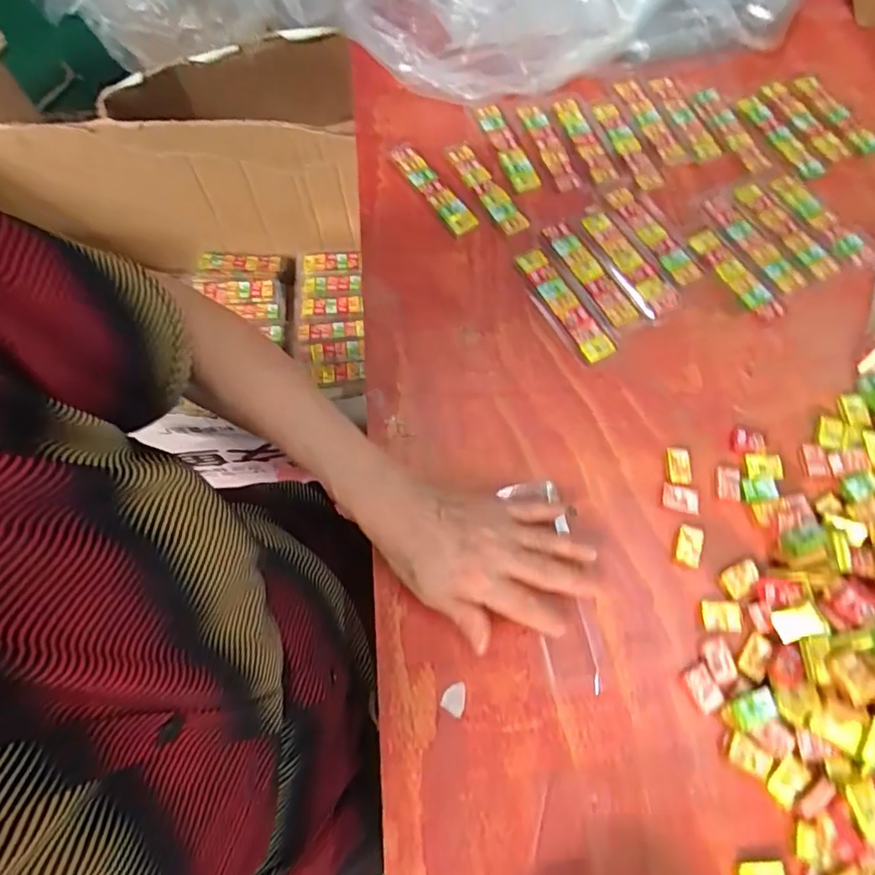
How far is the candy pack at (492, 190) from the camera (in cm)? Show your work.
Opposite edges: (452, 146), (521, 232)
True span ≈ 10.6 cm
Span in the image = √((521 - 452)² + (232 - 146)²) = 110 px
Focal length ≈ 540 px
Distance = focal length · true span / span in the image = 540 · 10.6 / 110 = 52.0 cm
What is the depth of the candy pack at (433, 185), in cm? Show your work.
Opposite edges: (396, 147), (469, 232)
True span ≈ 10.8 cm
Span in the image = √((469 - 396)² + (232 - 147)²) = 112 px
Distance = focal length · true span / span in the image = 540 · 10.8 / 112 = 52.1 cm
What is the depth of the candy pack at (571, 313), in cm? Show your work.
Opposite edges: (521, 254), (604, 359)
True span ≈ 11.6 cm
Span in the image = √((604 - 521)² + (359 - 254)²) = 134 px
Distance = focal length · true span / span in the image = 540 · 11.6 / 134 = 46.7 cm
